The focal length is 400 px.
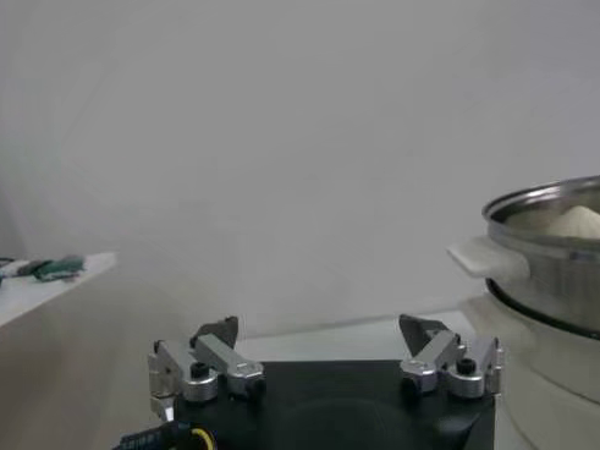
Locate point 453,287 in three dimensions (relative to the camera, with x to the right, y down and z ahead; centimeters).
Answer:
(26.4, 10.8, 68.6)

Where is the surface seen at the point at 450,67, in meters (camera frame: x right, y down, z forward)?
(0.230, -0.239, 0.612)

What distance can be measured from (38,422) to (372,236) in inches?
29.60

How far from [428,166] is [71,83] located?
594 mm

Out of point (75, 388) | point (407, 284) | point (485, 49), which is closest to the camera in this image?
point (485, 49)

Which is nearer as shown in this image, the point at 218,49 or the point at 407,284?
the point at 218,49

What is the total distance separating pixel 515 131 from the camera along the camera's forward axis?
0.63 m

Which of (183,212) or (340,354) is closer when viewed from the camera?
(340,354)

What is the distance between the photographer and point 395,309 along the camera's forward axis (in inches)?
27.53

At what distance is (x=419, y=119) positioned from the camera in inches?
24.81

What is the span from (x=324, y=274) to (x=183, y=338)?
0.28 m

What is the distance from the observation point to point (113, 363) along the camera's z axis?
75.2 cm

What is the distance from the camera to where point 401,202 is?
2.164ft

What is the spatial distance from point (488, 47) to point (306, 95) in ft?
0.93

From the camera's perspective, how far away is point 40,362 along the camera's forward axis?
0.76m

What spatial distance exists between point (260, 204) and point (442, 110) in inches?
12.83

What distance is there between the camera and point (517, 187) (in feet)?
2.12

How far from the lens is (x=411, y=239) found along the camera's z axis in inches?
26.45

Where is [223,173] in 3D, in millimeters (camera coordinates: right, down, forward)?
(-127, -86, 665)

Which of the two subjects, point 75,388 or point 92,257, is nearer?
point 92,257

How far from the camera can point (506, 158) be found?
2.087ft

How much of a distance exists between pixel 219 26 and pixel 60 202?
0.40 metres

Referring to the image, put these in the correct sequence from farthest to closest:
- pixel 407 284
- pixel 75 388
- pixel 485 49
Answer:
pixel 75 388
pixel 407 284
pixel 485 49
